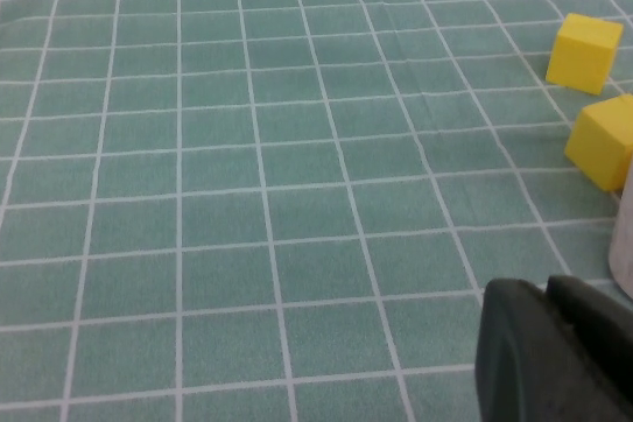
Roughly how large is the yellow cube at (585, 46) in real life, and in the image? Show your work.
Real span ≈ 5.0 cm
Edges: (574, 87), (593, 19)
Span in the image = √((593 - 574)² + (87 - 19)²) = 71 px
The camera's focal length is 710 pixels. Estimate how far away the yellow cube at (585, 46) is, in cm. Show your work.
Depth = focal length × real span / span in the image = 710 × 5.0 / 71 = 50.0 cm
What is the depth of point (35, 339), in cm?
34.8
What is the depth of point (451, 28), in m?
0.583
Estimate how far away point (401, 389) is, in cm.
32.2
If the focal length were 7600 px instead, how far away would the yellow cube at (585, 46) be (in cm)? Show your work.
Depth = focal length × real span / span in the image = 7600 × 5.0 / 71 = 535.2 cm
